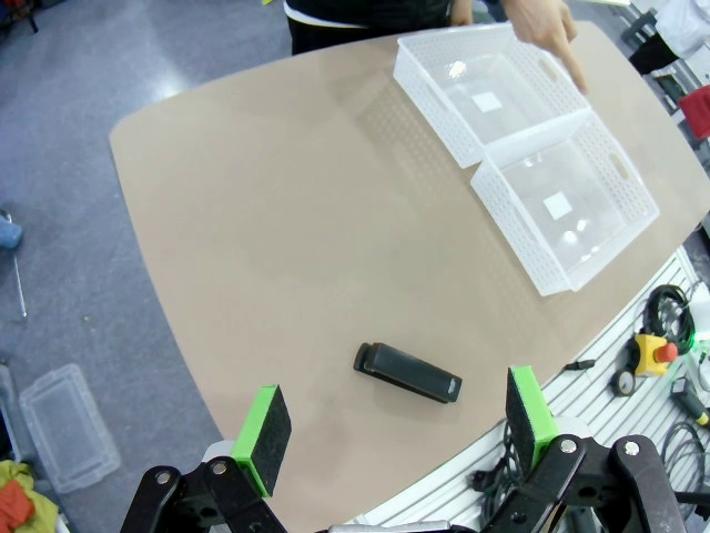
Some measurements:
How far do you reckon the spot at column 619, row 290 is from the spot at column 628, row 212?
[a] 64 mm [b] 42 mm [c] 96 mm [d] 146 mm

d

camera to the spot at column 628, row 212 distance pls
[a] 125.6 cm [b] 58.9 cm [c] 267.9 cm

b

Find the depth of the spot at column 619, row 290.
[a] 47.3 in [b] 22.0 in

b

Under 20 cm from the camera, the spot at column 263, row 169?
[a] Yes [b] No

b

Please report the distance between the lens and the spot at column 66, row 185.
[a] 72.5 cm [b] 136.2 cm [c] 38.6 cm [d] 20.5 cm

b

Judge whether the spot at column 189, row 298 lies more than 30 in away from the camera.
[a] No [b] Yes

a

